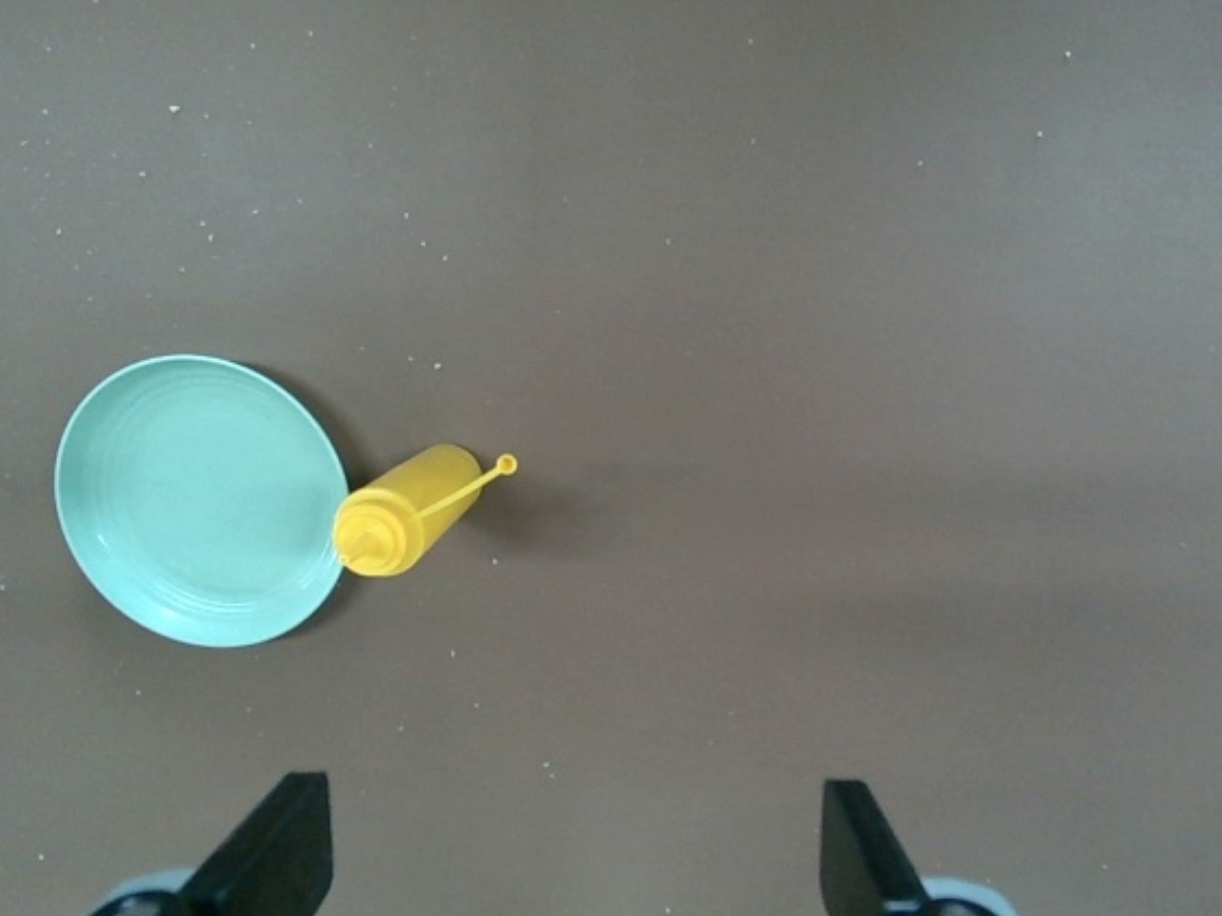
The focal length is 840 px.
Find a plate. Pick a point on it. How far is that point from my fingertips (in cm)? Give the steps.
Where the fingertips would meet: at (583, 797), depth ≈ 16.4 cm
Plate: at (202, 487), depth ≈ 56.7 cm
Forward = object depth − fingertip depth = 56.7 − 16.4 = 40.3 cm
Right of the fingertips ≈ -28.5 cm
Down from the fingertips ≈ -6.3 cm
Total distance = √(forward² + right² + down²) = √(40.3² + (-28.5)² + (-6.3)²) = 49.8 cm
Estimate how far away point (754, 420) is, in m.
0.55
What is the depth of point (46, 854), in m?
0.65
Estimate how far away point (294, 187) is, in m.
0.53
